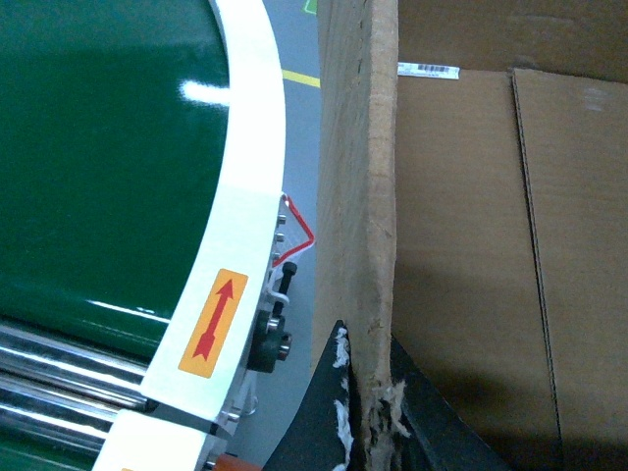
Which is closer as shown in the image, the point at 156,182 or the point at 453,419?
the point at 453,419

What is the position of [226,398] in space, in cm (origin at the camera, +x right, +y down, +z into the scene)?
(-8.1, 12.9, 33.0)

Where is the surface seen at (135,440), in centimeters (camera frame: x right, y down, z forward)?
(-14.3, 15.0, 30.2)

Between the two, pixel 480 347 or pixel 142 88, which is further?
pixel 142 88

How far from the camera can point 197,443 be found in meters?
0.312

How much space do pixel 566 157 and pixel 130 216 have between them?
1.269 ft

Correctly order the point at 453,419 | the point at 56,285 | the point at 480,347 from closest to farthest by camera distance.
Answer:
1. the point at 453,419
2. the point at 480,347
3. the point at 56,285

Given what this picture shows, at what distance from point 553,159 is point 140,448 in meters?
0.381

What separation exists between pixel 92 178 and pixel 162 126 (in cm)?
9.8

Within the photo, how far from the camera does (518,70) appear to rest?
1.054 feet

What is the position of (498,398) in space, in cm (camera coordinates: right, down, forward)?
(10.7, 9.4, 24.1)

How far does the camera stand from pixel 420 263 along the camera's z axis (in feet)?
0.893

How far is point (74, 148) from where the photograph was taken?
1.401 ft

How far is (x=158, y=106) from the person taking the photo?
0.472 m

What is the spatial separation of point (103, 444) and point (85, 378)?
57 mm

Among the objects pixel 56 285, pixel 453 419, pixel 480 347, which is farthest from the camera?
pixel 56 285

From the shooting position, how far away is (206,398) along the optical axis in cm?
32.0

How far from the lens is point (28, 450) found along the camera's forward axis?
1.019 ft

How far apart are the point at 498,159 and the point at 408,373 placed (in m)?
0.268

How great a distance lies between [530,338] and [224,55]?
1.628 feet

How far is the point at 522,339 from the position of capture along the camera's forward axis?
0.831 ft

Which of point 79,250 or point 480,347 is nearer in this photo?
point 480,347

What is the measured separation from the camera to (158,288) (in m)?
0.350
